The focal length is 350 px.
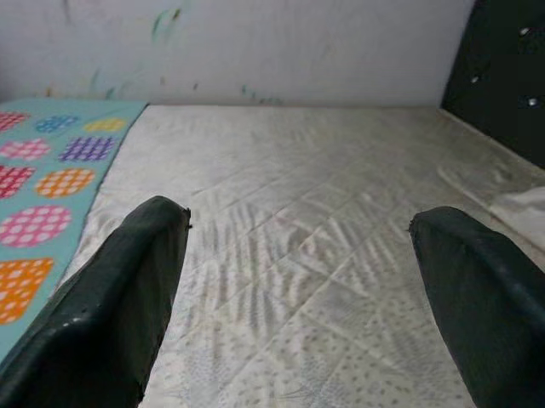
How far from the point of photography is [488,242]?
74 mm

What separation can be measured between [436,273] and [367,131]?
1.147 meters

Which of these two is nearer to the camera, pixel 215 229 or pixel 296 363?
pixel 296 363

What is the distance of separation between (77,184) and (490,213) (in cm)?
96.0

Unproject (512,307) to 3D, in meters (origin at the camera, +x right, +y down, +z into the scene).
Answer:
(0.043, 0.019, 0.063)

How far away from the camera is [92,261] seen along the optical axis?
6.4cm

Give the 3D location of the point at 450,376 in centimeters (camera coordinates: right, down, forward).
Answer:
(23.5, 23.4, 46.3)

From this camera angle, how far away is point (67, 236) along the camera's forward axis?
654 millimetres

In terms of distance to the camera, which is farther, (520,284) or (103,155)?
(103,155)

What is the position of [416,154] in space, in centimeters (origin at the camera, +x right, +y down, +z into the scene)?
(43.5, -14.3, 105.1)

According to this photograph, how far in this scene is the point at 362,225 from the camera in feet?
2.401

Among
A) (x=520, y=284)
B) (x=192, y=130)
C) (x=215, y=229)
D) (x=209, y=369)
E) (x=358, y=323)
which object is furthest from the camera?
(x=192, y=130)

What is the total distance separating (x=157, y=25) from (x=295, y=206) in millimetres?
829

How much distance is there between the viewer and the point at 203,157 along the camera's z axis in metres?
0.939

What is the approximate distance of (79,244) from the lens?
2.093 ft

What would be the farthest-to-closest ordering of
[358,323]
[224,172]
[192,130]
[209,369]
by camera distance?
[192,130]
[224,172]
[358,323]
[209,369]

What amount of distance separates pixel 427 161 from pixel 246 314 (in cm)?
74.8

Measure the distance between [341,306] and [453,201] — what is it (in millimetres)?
469

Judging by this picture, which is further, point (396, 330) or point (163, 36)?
point (163, 36)

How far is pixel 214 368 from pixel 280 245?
265mm

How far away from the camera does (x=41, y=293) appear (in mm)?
541

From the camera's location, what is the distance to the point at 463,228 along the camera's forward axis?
8.2 cm

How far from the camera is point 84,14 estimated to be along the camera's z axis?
1.103 meters
